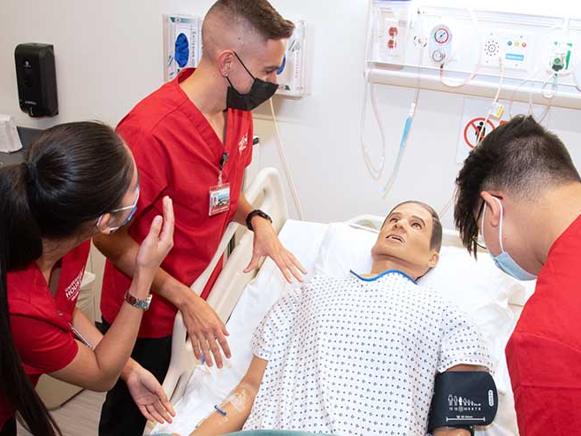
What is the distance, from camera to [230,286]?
1996 mm

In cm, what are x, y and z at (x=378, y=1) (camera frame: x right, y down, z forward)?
(32, -79, 222)

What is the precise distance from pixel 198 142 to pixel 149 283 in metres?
0.47

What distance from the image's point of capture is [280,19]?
1713 mm

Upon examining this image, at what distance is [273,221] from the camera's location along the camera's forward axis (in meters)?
2.37

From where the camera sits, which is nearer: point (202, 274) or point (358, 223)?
point (202, 274)

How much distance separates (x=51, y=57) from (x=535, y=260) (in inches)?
91.3

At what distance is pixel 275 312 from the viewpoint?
194 centimetres

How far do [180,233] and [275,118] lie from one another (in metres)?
0.98

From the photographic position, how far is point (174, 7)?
2.53 metres

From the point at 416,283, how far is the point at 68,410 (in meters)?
1.59

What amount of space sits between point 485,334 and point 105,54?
1.96m

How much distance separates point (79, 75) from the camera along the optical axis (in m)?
2.79

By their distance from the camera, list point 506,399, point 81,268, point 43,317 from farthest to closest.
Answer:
point 506,399
point 81,268
point 43,317

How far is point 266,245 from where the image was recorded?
6.39 feet

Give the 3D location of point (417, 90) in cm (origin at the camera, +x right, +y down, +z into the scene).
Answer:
(49, -49, 235)

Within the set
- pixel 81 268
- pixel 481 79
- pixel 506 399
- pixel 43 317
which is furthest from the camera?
pixel 481 79

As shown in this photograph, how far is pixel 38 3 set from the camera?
9.00 feet

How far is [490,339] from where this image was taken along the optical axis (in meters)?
2.00

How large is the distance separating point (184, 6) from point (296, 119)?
651mm

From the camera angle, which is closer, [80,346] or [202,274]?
[80,346]

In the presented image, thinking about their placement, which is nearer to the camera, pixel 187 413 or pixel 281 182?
pixel 187 413

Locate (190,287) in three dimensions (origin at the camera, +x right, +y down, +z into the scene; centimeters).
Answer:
(-29, 21, 181)
